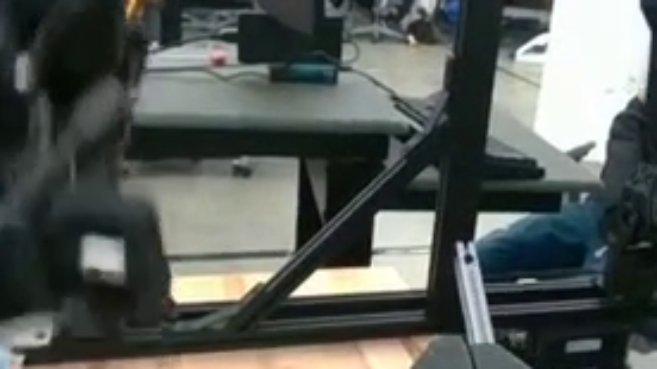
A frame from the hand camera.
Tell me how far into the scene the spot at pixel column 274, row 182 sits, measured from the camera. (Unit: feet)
12.1 ft.
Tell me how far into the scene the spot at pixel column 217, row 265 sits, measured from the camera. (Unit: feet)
9.1 ft.
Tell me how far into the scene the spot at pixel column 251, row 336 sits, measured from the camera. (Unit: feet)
2.5 ft.
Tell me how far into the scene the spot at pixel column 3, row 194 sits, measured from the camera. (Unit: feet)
1.1 ft.
